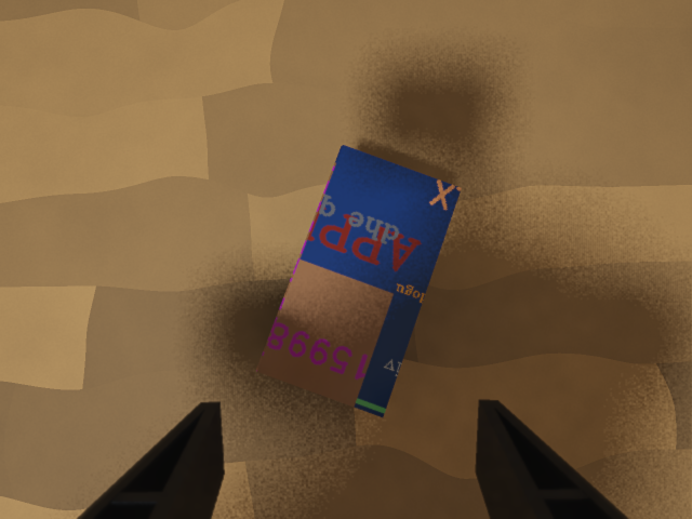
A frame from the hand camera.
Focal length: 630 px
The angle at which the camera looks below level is 81°.
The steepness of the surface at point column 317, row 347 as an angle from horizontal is 0°.
